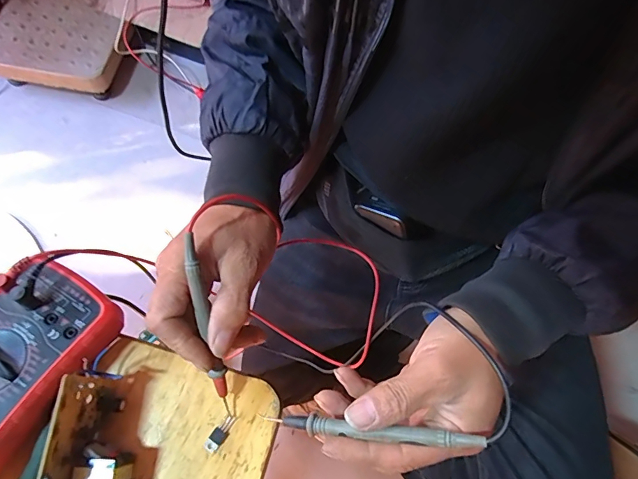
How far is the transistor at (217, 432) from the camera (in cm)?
31.3
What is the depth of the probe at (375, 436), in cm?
26.1
